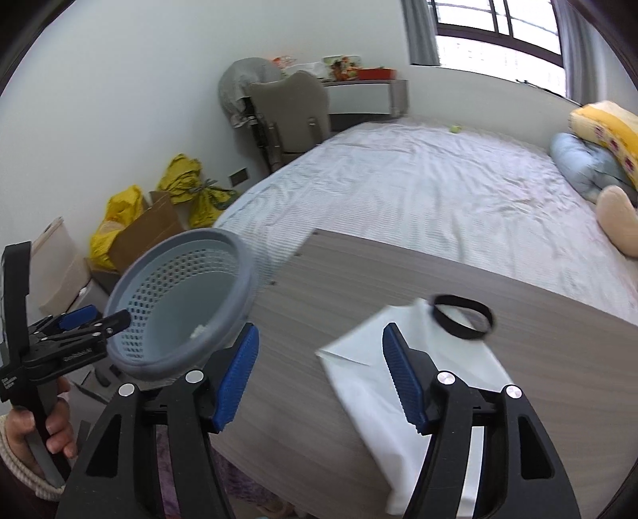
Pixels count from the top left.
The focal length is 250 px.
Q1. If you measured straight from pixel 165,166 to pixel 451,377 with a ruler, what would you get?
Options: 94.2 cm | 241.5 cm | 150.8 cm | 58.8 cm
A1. 150.8 cm

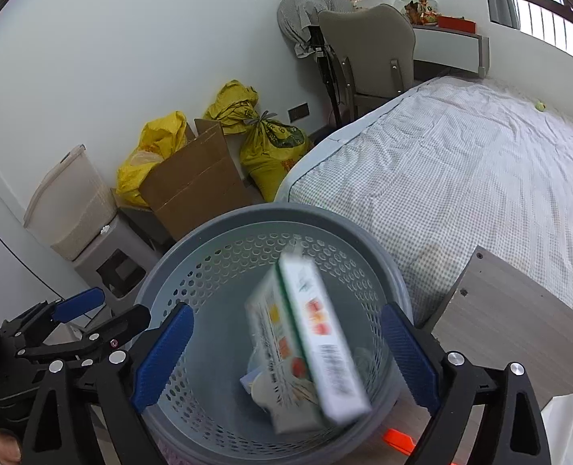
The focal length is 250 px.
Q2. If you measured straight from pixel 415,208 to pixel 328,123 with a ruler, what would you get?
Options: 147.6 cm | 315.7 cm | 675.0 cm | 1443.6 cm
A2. 147.6 cm

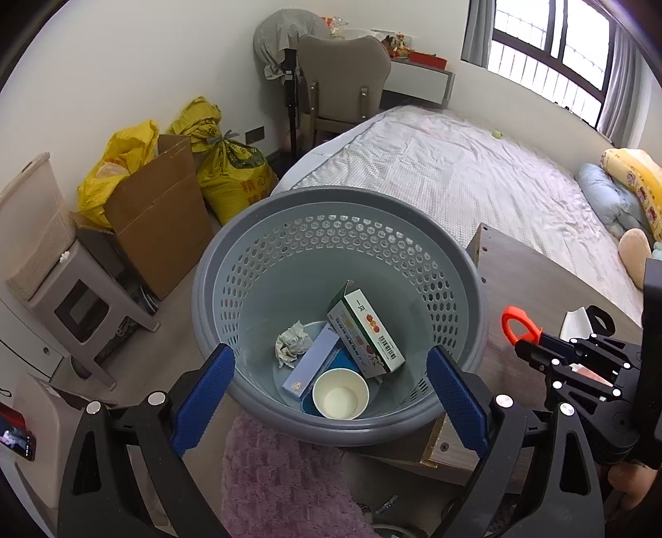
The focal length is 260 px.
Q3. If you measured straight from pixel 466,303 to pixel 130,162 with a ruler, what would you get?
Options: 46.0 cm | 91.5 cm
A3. 91.5 cm

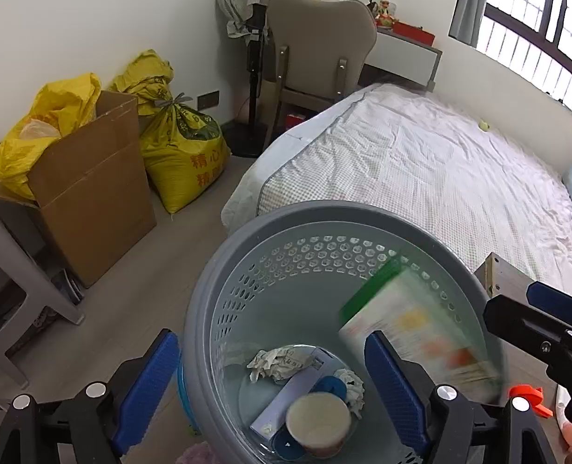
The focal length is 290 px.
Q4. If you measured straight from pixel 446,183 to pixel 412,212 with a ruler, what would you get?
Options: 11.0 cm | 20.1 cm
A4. 20.1 cm

